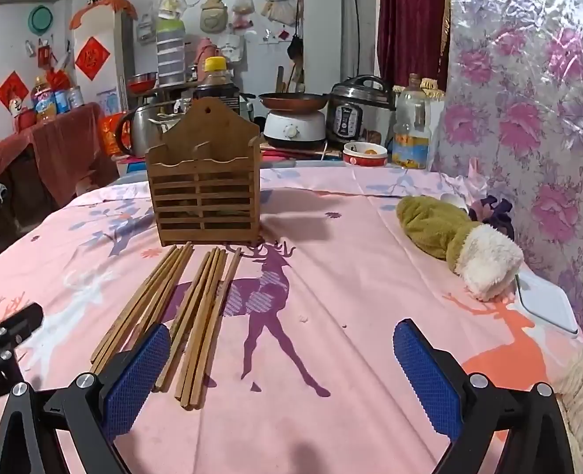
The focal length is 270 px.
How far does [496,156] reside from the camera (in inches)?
17.48

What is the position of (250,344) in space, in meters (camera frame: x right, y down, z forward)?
(-0.034, 0.089, 0.213)

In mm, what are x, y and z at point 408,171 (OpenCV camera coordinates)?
(286, -161, 607)

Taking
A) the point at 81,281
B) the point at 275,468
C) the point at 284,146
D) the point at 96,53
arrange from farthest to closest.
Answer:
the point at 96,53 > the point at 284,146 > the point at 81,281 > the point at 275,468

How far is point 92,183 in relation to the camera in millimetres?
1709

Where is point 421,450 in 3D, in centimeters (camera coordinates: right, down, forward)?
(8.8, 14.0, 12.2)

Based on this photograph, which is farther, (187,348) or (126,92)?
(126,92)

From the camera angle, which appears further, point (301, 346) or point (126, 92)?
point (126, 92)

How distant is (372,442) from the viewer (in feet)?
0.438

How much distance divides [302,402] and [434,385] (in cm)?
12.4

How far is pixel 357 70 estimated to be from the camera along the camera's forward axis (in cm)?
160.1

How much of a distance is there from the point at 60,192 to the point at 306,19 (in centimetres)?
224.2

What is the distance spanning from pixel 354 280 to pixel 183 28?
2.320m

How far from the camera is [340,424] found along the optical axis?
0.486ft

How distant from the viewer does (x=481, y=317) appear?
8.75 inches

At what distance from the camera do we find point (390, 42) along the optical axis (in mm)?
820

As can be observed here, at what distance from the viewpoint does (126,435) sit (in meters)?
0.124

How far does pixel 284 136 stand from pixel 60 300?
0.811 meters

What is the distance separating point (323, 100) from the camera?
0.847m

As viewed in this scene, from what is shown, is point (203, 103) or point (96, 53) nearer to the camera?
point (203, 103)

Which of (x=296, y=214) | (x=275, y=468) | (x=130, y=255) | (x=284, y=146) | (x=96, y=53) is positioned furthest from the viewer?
(x=96, y=53)

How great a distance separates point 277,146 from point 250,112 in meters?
0.175

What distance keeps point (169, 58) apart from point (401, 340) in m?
2.362
